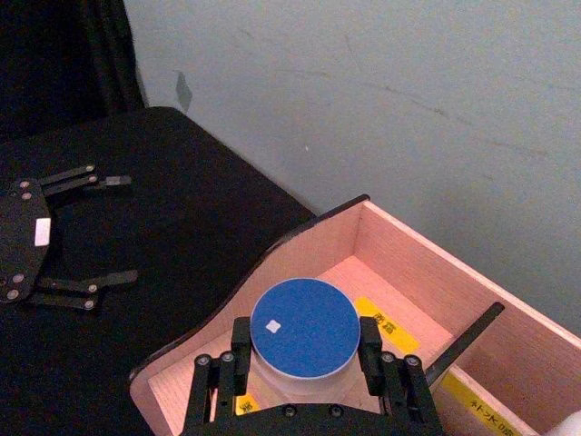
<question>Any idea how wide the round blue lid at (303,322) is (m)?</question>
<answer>Roughly 0.045 m.</answer>
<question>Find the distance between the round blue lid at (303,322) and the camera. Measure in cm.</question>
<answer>About 15.2 cm from the camera.</answer>
